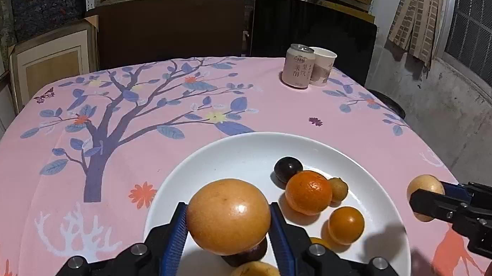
Reading the photo right to left like a line of Arabic text, do you come to the paper cup after or before the photo's centre? Answer: Before
If rows were numbered upward starting from the bottom edge, which of the paper cup or the large orange-yellow fruit at <229, 211> would be in a higher-numbered row? Answer: The paper cup
Suppose you skip the large orange-yellow fruit at <229, 211> except when it is farther from the camera than the paper cup. Do you skip the large orange-yellow fruit at <229, 211>? Answer: Yes
Which appears later when sweeping across the photo from right to left, the large orange-yellow fruit at <229, 211> or the paper cup? Answer: The large orange-yellow fruit
In a camera frame with z pointing forward, is the z-offset from the paper cup to the large orange-yellow fruit at <229, 211> positive or negative? Answer: Negative
